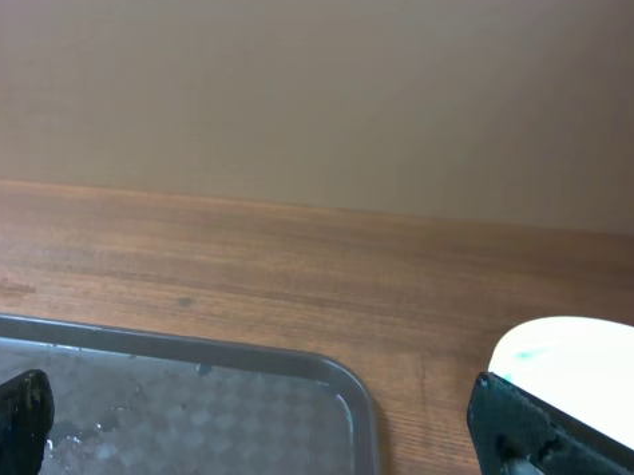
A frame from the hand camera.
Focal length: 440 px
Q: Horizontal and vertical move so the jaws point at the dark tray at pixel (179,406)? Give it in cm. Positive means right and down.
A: [-5.8, 16.7]
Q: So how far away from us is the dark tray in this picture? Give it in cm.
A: 30.5
